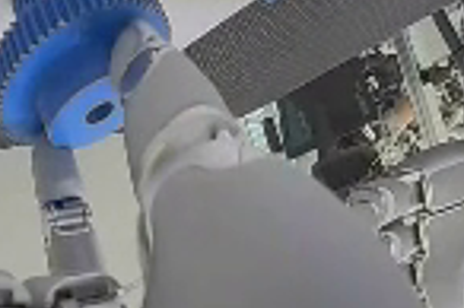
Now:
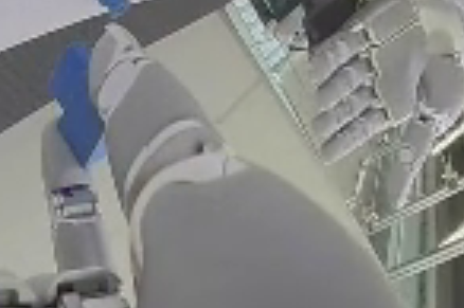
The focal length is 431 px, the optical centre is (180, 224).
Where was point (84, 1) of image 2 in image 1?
[2, 14]
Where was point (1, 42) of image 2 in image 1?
out of view
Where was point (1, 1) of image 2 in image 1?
out of view
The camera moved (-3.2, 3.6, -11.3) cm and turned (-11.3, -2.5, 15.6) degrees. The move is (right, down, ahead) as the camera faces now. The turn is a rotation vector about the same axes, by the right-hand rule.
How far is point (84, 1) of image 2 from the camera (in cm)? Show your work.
In image 1: (2, 14)
Lens distortion: too large to triangulate
Estimated depth ≈ 28.5 cm
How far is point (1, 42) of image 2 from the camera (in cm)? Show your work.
In image 1: out of view, so can't triangulate
Estimated depth ≈ 24.2 cm
